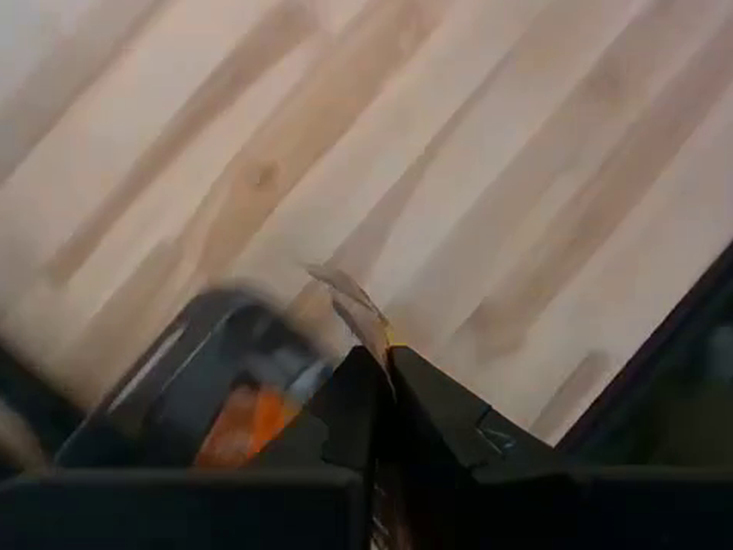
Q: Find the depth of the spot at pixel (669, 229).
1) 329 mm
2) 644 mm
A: 1
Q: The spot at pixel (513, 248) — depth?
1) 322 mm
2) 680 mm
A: 1
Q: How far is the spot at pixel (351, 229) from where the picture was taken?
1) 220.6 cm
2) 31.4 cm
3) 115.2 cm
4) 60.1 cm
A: 2
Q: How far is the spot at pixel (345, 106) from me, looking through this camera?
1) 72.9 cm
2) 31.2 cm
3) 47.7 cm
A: 2
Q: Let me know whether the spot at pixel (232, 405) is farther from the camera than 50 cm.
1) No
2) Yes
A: 1
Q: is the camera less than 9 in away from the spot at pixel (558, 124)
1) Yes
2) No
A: 2
